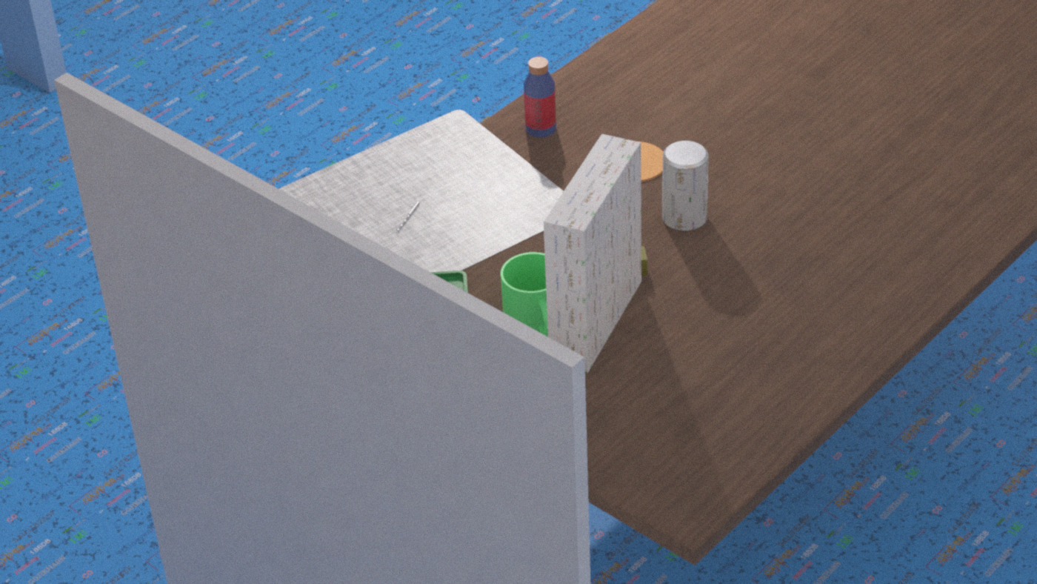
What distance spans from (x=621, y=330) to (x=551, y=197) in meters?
0.317

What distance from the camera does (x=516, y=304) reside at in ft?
9.348

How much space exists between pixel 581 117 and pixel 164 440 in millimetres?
853

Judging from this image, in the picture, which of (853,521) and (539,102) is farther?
(853,521)

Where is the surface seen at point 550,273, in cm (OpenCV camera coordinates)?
(4.2, -2.4, 273.8)

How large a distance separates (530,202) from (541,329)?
31.3 cm

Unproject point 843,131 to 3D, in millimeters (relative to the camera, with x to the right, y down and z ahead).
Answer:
(504, -249, 3222)

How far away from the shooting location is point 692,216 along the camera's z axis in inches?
119.24

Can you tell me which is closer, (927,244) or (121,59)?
(927,244)

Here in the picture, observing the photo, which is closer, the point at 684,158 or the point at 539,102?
the point at 684,158

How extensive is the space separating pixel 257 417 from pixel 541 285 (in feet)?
1.573

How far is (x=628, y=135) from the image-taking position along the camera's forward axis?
323.7 cm

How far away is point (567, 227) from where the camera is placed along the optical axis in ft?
8.775

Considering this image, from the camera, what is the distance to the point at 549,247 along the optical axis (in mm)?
2708

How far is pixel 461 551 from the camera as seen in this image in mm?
2488

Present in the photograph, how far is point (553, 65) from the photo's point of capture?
176.99 inches

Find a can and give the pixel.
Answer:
(684, 185)

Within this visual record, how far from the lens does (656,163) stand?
3.172 metres

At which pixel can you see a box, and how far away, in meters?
(594, 247), 2.723 meters
